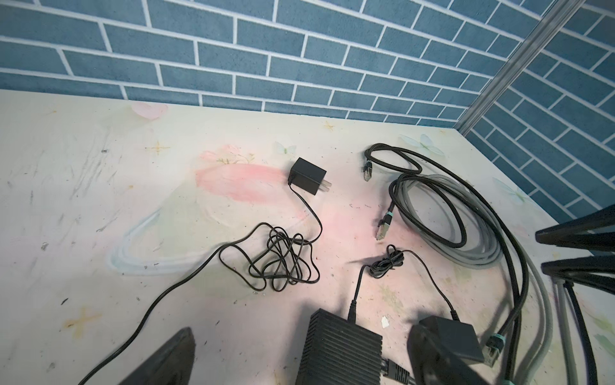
narrower than 8 cm, the wall adapter at column 306, row 175? (Y/N)
Answer: Y
Estimate depth: the wall adapter at column 306, row 175. Give it in cm. Round it.
Answer: Around 32 cm
Next: overall length of the wall adapter at column 306, row 175. Give it in cm. Round it.
Answer: Around 7 cm
